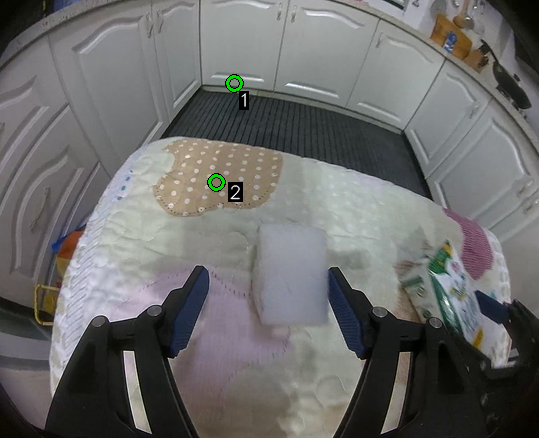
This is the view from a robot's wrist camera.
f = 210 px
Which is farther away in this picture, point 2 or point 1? point 1
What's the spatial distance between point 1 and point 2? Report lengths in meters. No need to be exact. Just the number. 1.20
